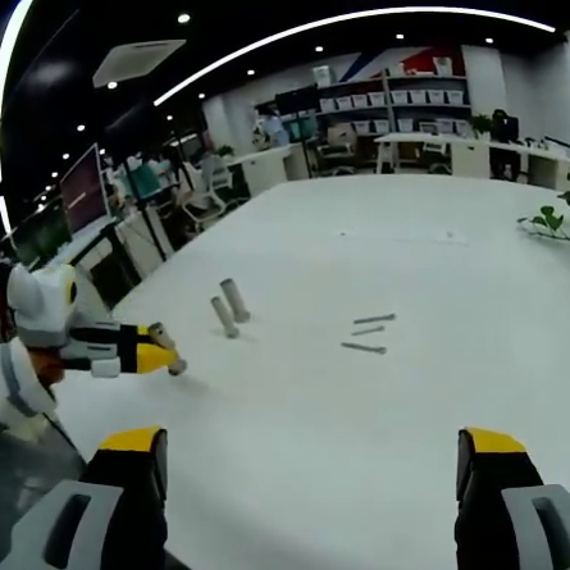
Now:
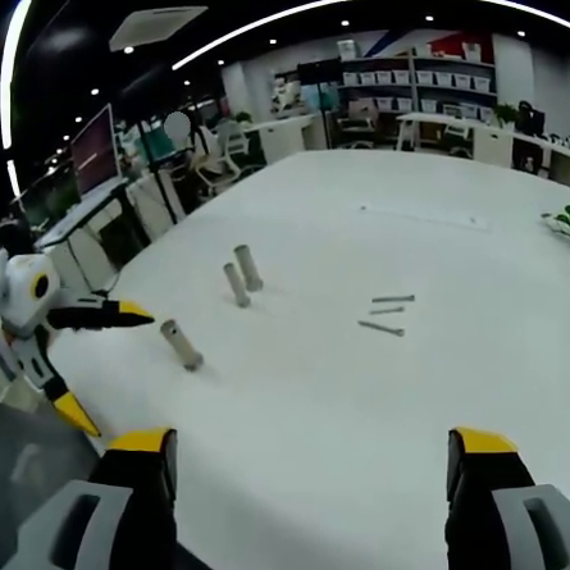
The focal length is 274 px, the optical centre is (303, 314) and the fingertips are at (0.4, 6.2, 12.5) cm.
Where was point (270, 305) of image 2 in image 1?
[258, 334]
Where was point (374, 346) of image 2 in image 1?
[358, 366]
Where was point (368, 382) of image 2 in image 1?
[353, 399]
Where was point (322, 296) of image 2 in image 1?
[306, 322]
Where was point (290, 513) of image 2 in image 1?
[282, 526]
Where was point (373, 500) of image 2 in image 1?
[366, 511]
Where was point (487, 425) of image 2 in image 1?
[491, 427]
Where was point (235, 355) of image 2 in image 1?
[226, 382]
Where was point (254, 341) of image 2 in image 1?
[243, 368]
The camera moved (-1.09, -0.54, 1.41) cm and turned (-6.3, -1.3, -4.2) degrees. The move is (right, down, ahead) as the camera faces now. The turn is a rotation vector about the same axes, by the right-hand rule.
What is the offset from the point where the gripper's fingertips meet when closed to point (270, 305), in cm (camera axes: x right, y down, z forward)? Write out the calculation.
Same point in image 1: (258, 334)
Lens distortion: small
With the camera's turn undone = (258, 334) rotated by (6.3, 1.3, 4.2) degrees = (264, 301)
Shift in x = 264 − 270 = -6 px, too small to triangulate
Depth ≈ 34.9 cm
Right of the camera = (x − centre x) × depth / focal length = (270 − 303) × 34.9 / 274 = -4.2 cm
Down from the camera = (y − centre y) × depth / focal length = (305 − 314) × 34.9 / 274 = -1.1 cm
Offset = (right, down, depth) − fingertips = (-4.2, -1.1, 34.9) − (0.4, 6.2, 12.5) = (-4.6, -7.3, 22.4) cm
Is that point where the fingertips would close? no
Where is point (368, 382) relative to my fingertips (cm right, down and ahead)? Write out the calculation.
Same point in image 1: (353, 399)
Lens distortion: small
With the camera's turn undone = (353, 399) rotated by (6.3, 1.3, 4.2) degrees = (353, 371)
Shift in x = 353 − 368 = -15 px
Pixels from centre = 353 − 303 = 50 px
Depth = (focal length × move right − pixels from centre × move ahead) / shift = (274 × (-1.09) − 50 × 1.41) / (-15) = (-298.66 − 70.5) / (-15) = -369.16 / (-15) = 24.6 cm
Right of the camera ≈ 6.1 cm
Down from the camera ≈ 6.4 cm
Offset = (right, down, depth) − fingertips = (6.1, 6.4, 24.6) − (0.4, 6.2, 12.5) = (5.7, 0.2, 12.1) cm
Is that point where the fingertips would close? no
